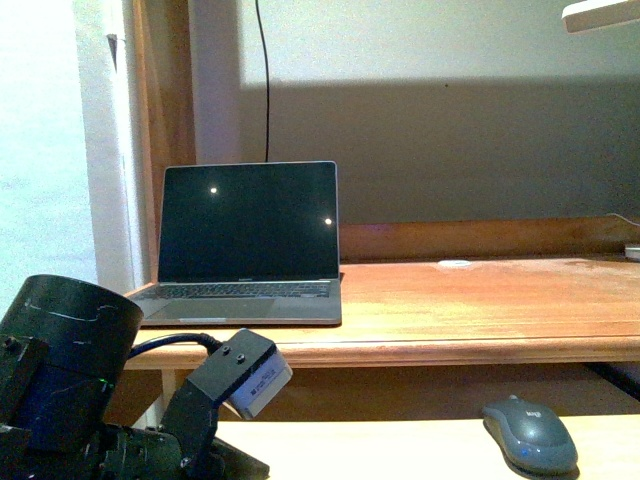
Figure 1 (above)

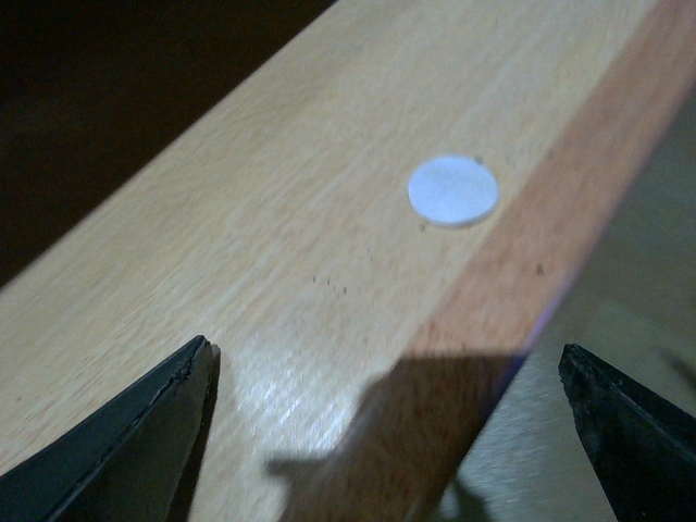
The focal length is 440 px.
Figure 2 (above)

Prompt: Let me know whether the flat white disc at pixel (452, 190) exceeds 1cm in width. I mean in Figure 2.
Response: Yes

